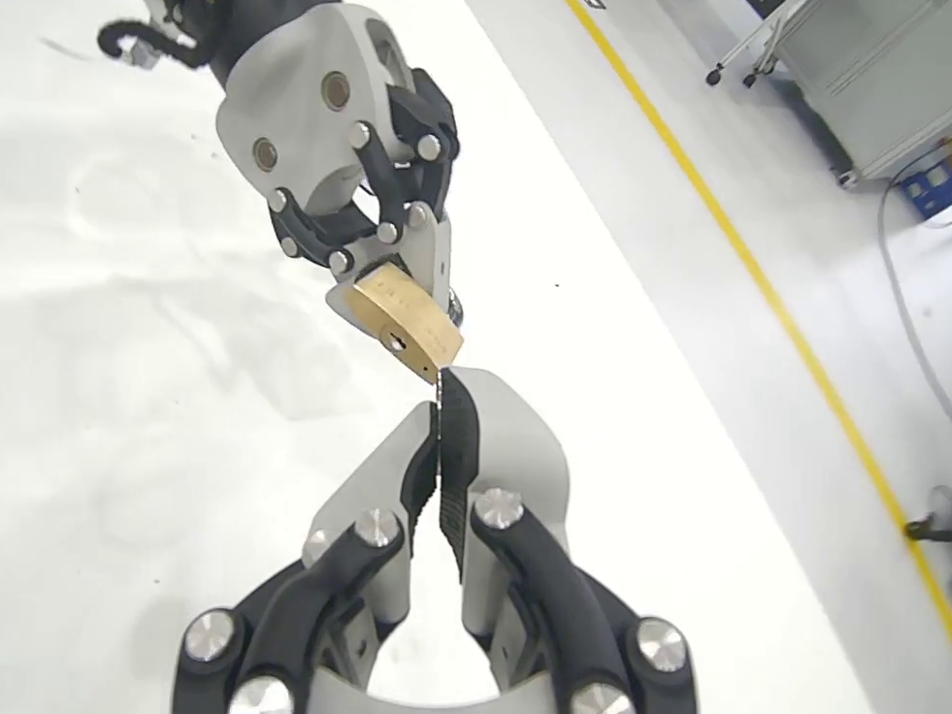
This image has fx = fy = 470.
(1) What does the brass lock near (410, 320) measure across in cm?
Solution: 2.6 cm
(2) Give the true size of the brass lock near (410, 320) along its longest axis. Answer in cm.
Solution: 4.9 cm
